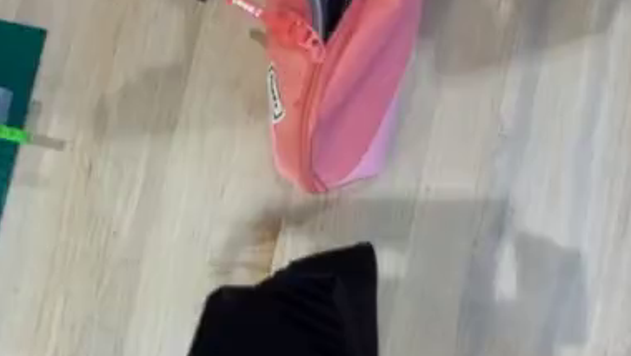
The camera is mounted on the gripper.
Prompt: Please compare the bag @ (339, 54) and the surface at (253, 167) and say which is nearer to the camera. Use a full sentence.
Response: From the camera's viewpoint, the closer of the bag @ (339, 54) and the surface at (253, 167) is the bag @ (339, 54).

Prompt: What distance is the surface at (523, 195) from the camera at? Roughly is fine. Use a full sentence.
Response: The distance between the lens and the surface at (523, 195) is 42 cm.

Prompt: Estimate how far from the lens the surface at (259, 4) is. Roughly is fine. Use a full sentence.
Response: Along the camera's viewing axis, the surface at (259, 4) is 46 cm out.

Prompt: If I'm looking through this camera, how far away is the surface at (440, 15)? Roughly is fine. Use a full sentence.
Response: In camera coordinates, the surface at (440, 15) has a depth of 44 cm.

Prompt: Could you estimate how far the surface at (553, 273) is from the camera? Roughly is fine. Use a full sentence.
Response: Relative to the camera, the surface at (553, 273) sits at a depth of 41 cm.

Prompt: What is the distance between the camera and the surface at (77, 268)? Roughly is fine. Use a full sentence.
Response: The surface at (77, 268) is at a depth of 45 cm.

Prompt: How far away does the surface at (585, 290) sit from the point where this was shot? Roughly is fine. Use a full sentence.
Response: The estimated depth of the surface at (585, 290) from the camera is 41 cm.

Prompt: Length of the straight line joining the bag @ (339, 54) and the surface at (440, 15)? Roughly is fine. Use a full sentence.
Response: Taking depth into account, the bag @ (339, 54) and the surface at (440, 15) are 13 cm apart.

